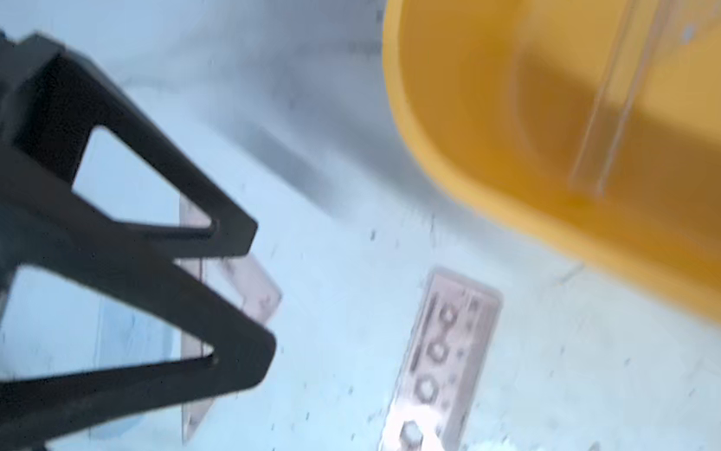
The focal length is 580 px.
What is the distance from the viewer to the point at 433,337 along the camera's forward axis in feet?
0.733

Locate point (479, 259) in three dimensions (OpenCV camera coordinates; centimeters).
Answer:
(4.6, 1.2, 21.6)

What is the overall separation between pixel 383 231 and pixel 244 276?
0.254 feet

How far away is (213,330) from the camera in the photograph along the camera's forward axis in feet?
0.492

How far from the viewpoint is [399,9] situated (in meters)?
0.163

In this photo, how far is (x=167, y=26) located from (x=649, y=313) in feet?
0.914

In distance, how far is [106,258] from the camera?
5.14 inches

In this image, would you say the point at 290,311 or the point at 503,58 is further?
the point at 290,311

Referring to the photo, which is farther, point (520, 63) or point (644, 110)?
point (520, 63)

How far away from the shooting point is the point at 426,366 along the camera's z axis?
224 mm

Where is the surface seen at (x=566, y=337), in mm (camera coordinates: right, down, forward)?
(73, 36, 194)

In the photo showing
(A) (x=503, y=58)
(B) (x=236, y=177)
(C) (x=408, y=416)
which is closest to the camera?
(A) (x=503, y=58)

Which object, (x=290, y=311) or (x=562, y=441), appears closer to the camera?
(x=562, y=441)

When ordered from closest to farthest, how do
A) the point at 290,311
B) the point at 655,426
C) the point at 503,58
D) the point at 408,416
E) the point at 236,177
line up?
the point at 655,426
the point at 503,58
the point at 408,416
the point at 290,311
the point at 236,177

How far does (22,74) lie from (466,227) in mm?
143

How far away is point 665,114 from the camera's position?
0.578ft

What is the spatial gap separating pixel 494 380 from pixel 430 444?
36 mm

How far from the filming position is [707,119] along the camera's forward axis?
0.169 meters

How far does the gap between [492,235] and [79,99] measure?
0.143 m

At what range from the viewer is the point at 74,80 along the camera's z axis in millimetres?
199

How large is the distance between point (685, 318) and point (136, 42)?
310 millimetres

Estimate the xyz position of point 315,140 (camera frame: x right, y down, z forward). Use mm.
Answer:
(-18, -35, 268)

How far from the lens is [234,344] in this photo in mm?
154
